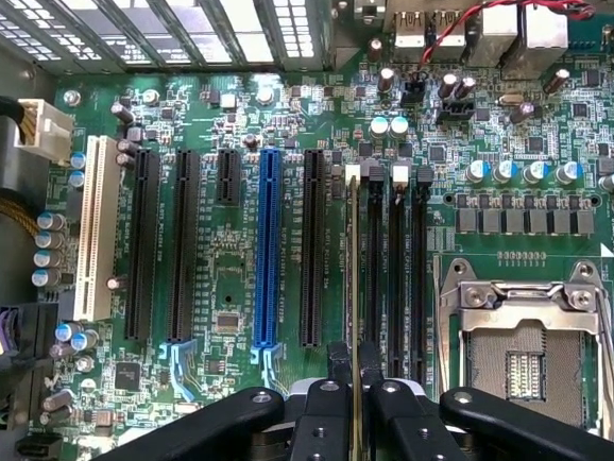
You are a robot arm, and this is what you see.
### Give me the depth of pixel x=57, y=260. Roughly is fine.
204 millimetres.

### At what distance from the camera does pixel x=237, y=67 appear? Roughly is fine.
208 millimetres.

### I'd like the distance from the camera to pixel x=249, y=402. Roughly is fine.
100 millimetres.

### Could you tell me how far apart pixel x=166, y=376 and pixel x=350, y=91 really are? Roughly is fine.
162 millimetres.

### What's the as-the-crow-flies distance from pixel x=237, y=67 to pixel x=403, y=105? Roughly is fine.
83 millimetres.

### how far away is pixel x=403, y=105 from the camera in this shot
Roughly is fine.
200 millimetres.

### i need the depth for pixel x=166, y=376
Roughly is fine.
196 millimetres.

